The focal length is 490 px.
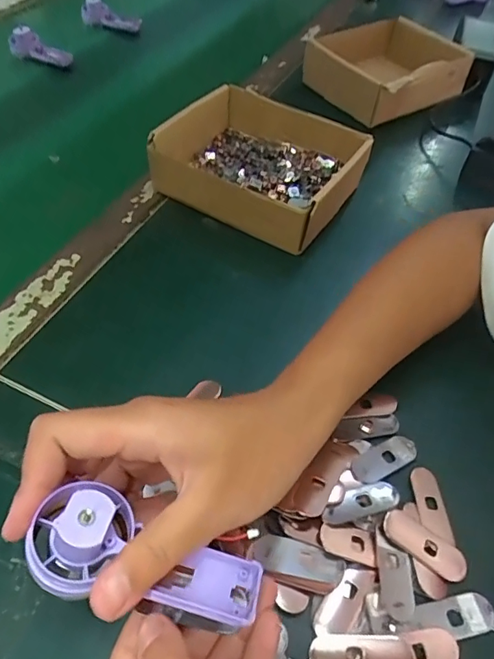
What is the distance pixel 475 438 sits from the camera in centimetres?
35.8

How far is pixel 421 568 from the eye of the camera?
10.91 inches

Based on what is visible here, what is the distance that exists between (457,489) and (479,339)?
0.11 metres

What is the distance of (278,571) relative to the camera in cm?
26.0

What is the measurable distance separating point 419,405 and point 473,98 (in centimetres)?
44.9

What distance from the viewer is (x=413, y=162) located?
21.15 inches

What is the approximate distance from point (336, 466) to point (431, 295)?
0.455 ft

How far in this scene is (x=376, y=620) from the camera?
0.835 ft

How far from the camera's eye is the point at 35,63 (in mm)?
639

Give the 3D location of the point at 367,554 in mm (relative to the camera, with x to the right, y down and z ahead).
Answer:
(67, 124, 275)

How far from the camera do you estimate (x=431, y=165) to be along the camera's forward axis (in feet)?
1.76

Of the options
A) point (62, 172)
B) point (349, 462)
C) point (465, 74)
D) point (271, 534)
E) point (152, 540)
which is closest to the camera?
point (152, 540)

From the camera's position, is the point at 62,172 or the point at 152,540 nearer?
the point at 152,540

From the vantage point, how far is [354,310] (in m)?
0.30

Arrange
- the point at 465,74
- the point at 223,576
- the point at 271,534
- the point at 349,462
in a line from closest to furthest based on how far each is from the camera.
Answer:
the point at 223,576 < the point at 271,534 < the point at 349,462 < the point at 465,74

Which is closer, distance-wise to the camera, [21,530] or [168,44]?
[21,530]

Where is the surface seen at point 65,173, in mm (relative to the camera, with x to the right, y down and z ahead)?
(-259, -222, 699)

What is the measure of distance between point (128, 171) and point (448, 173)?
1.516ft

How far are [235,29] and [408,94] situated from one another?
47.5 cm

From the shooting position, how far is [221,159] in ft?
1.63

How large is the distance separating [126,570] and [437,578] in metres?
0.18

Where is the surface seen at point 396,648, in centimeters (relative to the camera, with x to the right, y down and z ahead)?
(7.4, 15.7, 24.5)
